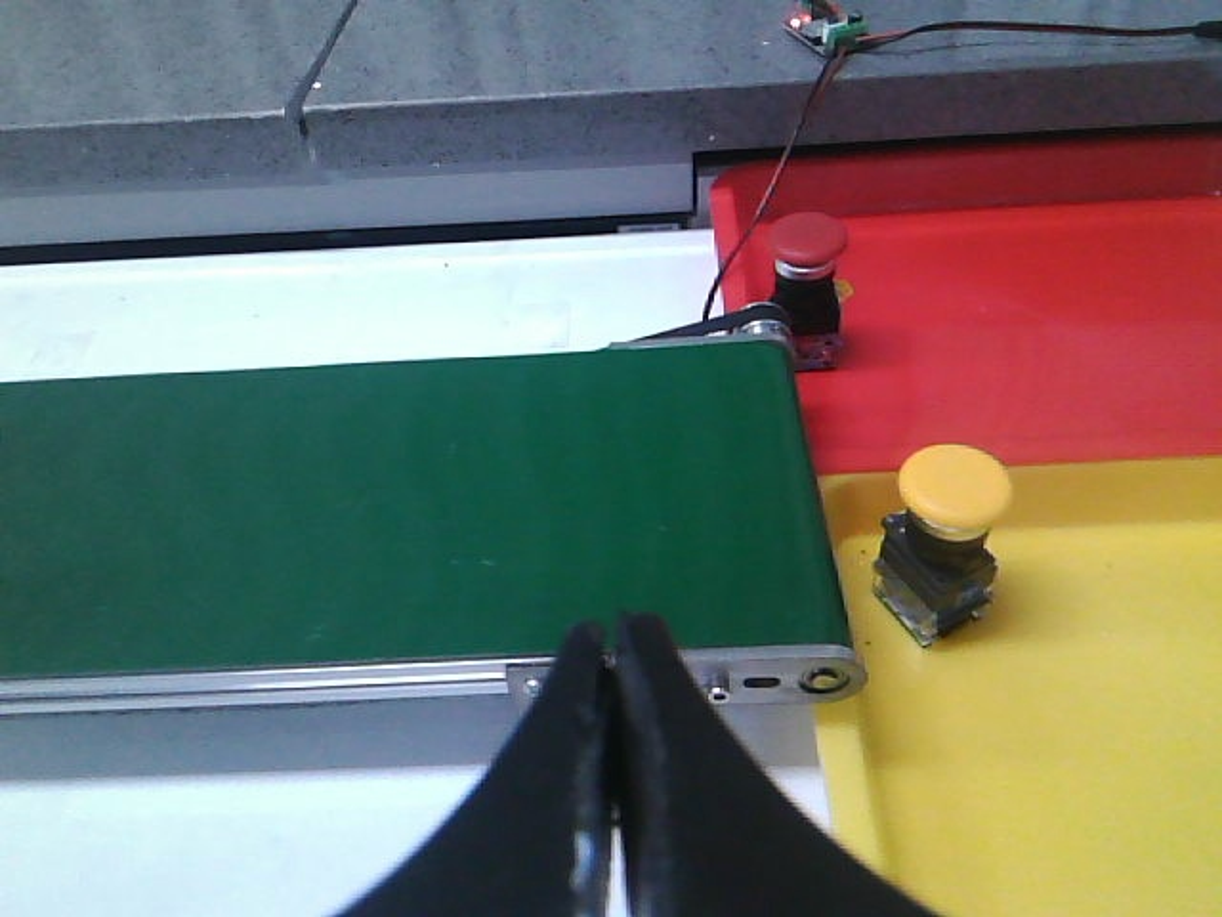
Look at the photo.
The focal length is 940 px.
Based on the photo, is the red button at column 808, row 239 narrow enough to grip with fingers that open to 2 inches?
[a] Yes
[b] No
a
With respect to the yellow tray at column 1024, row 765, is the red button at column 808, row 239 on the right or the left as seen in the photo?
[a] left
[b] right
a
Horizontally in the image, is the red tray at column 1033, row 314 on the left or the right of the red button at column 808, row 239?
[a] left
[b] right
b
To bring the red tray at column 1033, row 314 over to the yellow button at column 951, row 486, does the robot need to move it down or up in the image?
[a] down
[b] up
a
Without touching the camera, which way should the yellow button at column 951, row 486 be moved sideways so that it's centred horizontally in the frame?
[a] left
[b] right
a
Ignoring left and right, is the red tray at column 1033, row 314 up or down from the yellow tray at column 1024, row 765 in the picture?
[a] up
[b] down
a
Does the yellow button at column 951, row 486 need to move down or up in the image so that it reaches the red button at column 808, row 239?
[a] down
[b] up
b
